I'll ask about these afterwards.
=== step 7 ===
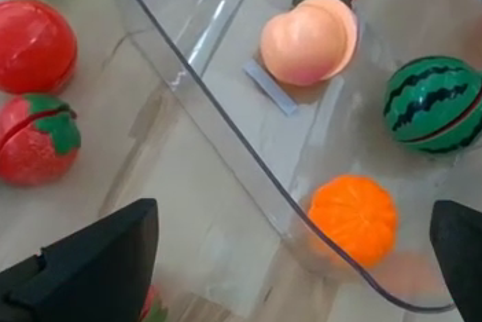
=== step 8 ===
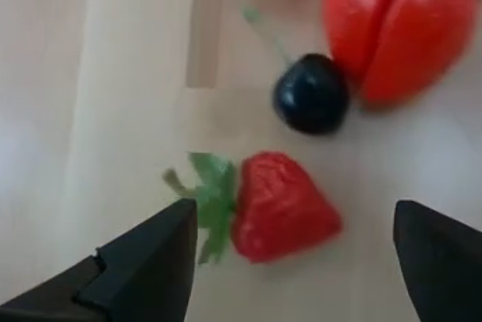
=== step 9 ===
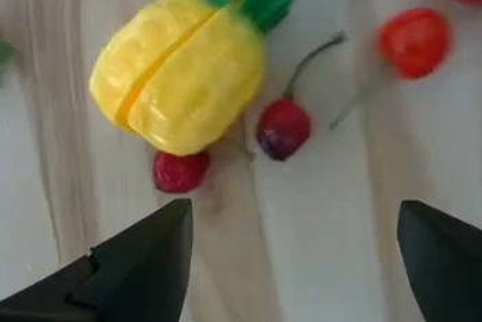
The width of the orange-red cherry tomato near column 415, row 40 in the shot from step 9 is 0.024 m.
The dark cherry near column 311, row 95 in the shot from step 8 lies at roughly 0.130 m from the camera.
